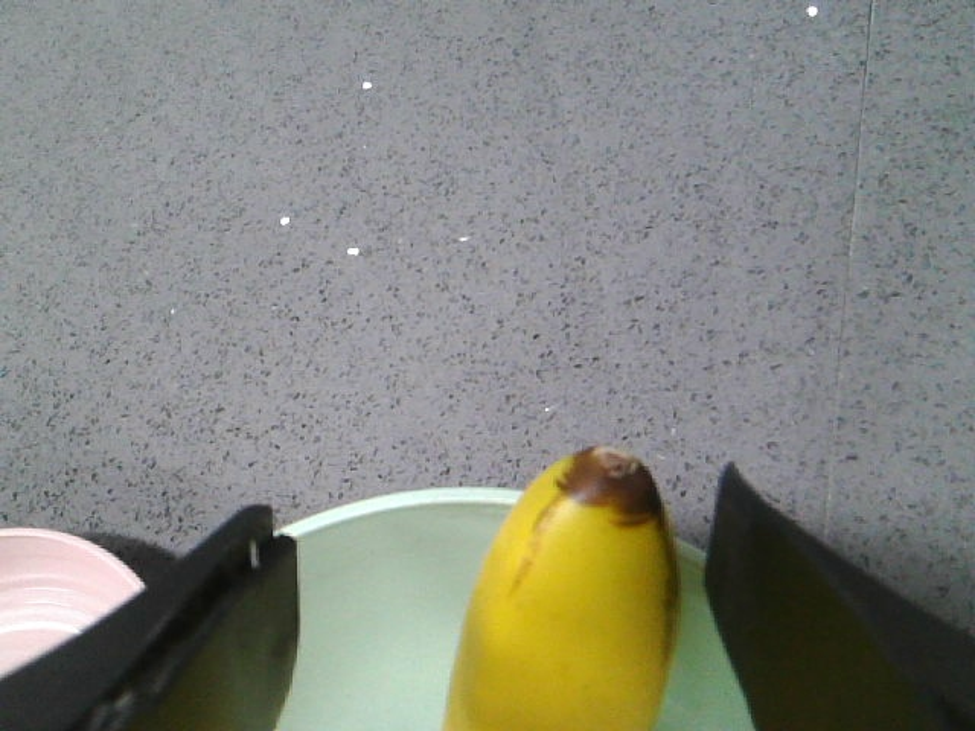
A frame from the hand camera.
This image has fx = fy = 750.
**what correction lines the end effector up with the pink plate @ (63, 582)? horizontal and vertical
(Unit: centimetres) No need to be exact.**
Left: 15 centimetres, then down: 10 centimetres

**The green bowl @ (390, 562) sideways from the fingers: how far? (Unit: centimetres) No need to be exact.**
Left: 3 centimetres

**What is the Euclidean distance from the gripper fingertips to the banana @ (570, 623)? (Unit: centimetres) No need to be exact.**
2 centimetres

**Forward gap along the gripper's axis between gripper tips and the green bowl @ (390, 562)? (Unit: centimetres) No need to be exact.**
6 centimetres

